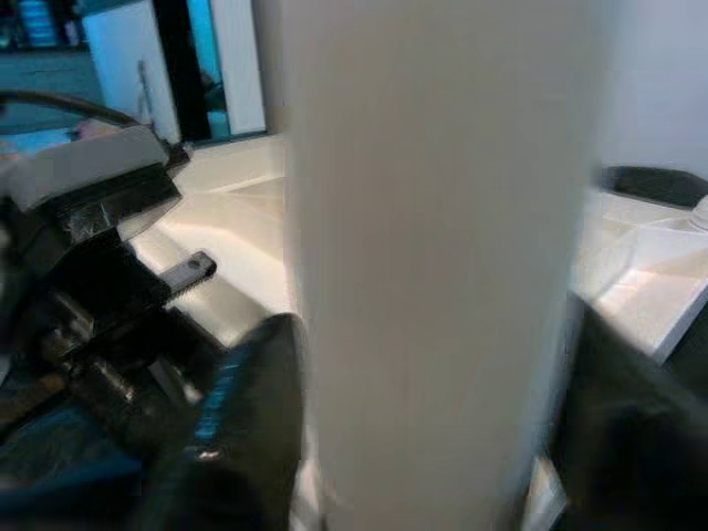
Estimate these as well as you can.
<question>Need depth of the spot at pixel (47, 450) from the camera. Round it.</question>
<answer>~0.19 m</answer>
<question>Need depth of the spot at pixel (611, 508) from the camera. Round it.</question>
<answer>~0.06 m</answer>
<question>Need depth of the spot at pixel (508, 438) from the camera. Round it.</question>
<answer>~0.07 m</answer>
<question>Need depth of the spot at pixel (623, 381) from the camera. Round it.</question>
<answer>~0.06 m</answer>
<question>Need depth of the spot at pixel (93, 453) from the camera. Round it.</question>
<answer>~0.19 m</answer>
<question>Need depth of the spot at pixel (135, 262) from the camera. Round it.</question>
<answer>~0.17 m</answer>
